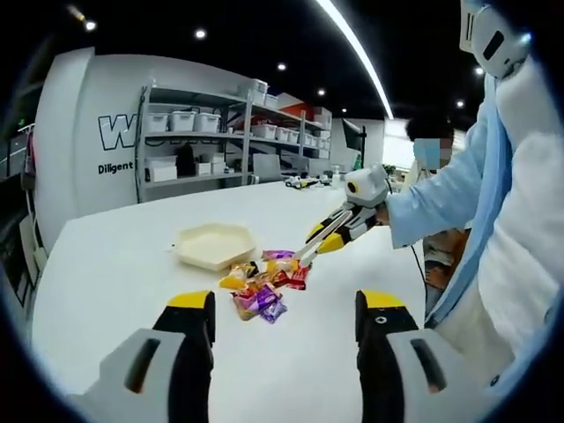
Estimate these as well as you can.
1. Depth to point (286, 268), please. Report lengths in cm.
approximately 38.9 centimetres
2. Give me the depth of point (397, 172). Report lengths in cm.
approximately 340.9 centimetres
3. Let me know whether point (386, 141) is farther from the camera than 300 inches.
no
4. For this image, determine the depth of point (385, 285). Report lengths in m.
approximately 0.344 metres
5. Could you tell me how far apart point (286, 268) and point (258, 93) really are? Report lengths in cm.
approximately 299.5 centimetres
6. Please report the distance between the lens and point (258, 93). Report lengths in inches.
approximately 101.0 inches
